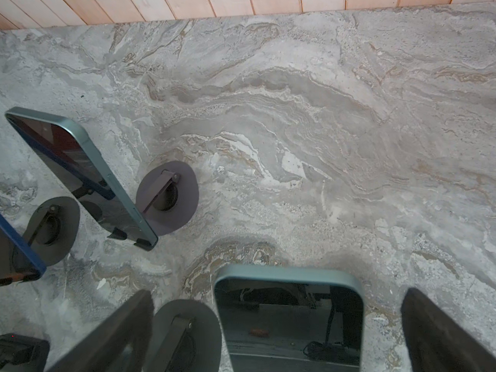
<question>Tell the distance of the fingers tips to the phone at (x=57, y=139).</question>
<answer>7.5 in.</answer>
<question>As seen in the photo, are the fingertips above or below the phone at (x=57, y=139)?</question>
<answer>Below.</answer>
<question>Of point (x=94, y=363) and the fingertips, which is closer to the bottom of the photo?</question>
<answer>Point (x=94, y=363).</answer>
